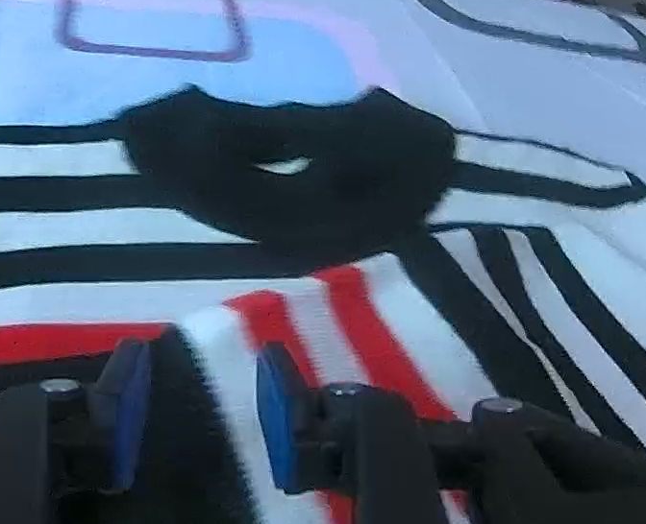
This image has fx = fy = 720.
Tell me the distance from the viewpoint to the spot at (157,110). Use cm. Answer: 30 centimeters
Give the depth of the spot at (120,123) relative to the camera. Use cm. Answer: 29 centimeters
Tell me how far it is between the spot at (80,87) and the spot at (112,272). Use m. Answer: 0.12 meters
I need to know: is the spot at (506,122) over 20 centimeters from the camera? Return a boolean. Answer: true
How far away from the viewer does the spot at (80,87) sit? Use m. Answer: 0.31 meters
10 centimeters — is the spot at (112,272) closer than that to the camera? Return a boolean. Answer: false
